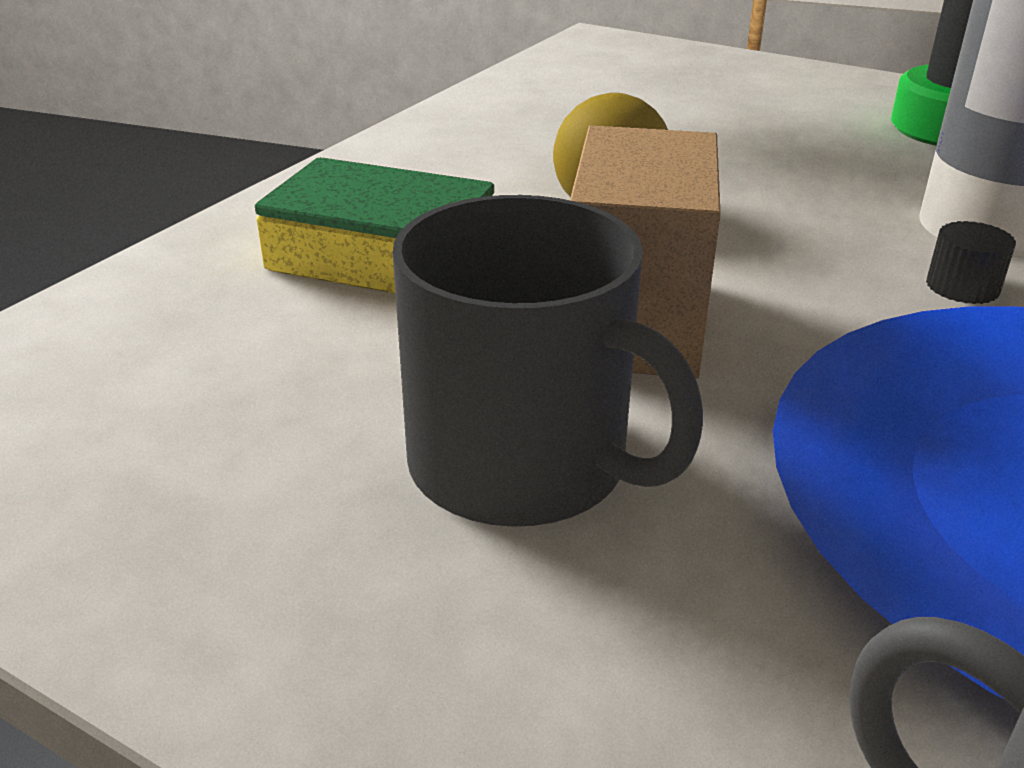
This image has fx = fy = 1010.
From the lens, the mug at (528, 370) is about 32.5 cm away.
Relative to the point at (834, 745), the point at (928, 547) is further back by 5.6 cm.
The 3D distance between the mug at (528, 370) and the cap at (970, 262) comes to 27.4 cm.
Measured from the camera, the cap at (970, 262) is 48.6 cm away.
